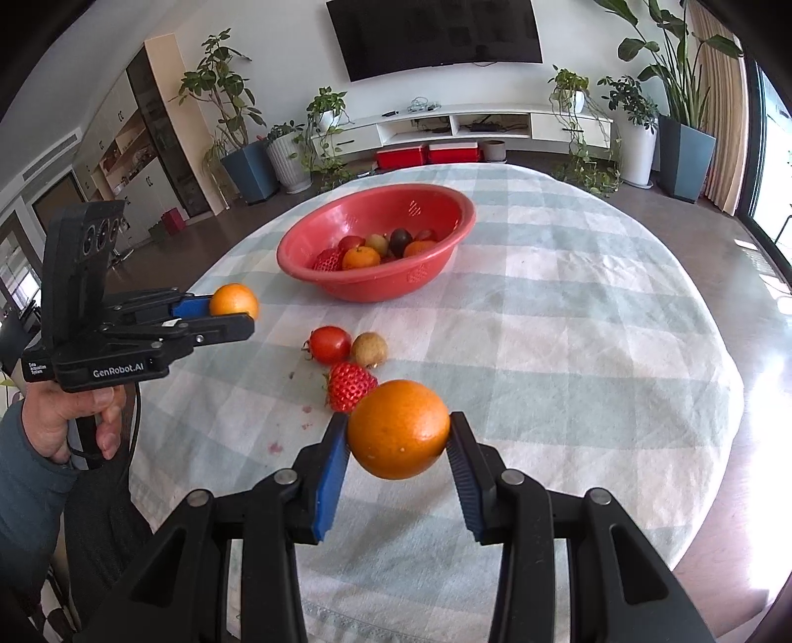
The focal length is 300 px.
Input: How far away from the viewer does the tomato located at (328, 344) sit?
Output: ~22.5 cm
Input: Looking at the tomato located at (328, 344), how wide is it?
Output: ~3.4 cm
Input: distance from camera to the strawberry located at (350, 383)?
Output: ~19.1 cm
